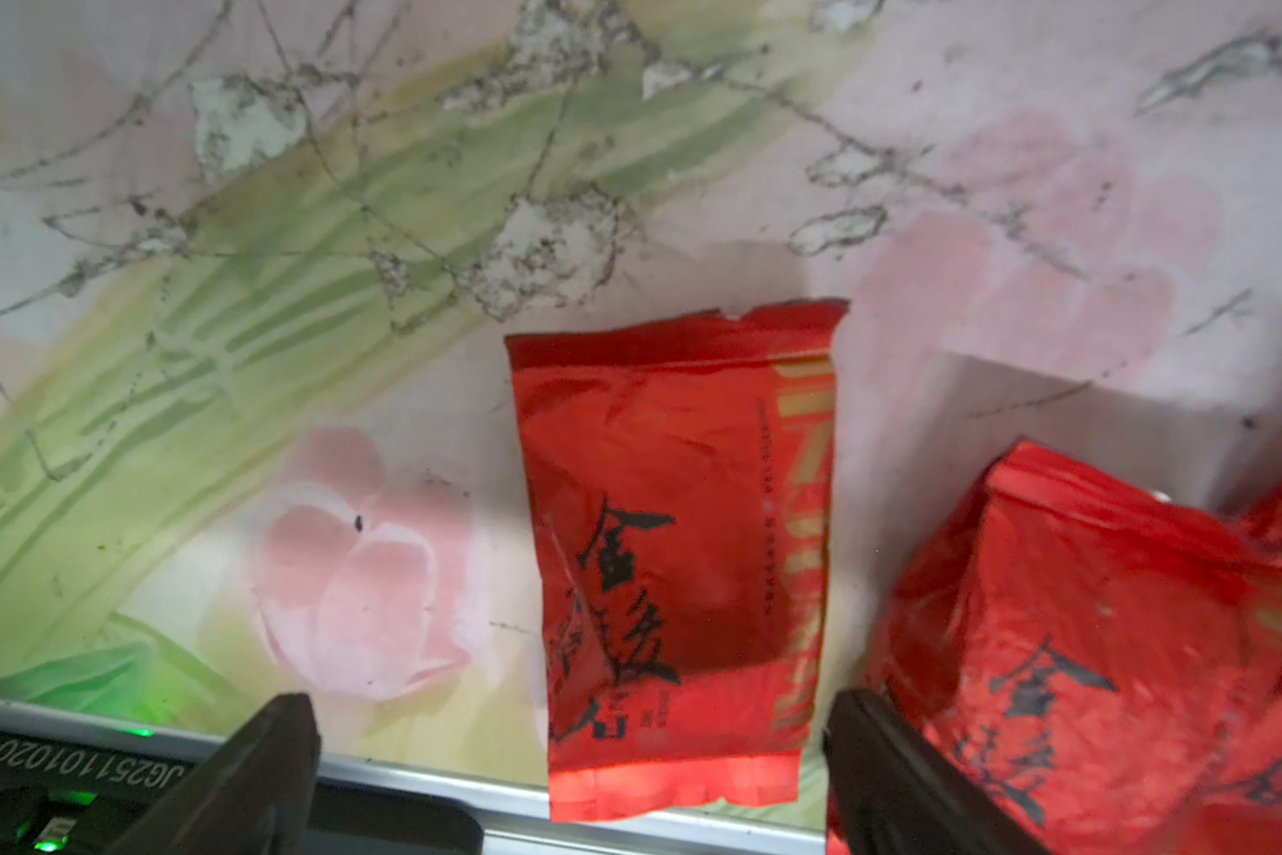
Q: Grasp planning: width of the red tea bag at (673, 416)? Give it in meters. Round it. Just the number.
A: 0.05
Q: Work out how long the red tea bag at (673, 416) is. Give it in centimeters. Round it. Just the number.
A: 9
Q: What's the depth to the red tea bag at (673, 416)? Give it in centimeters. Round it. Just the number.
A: 10
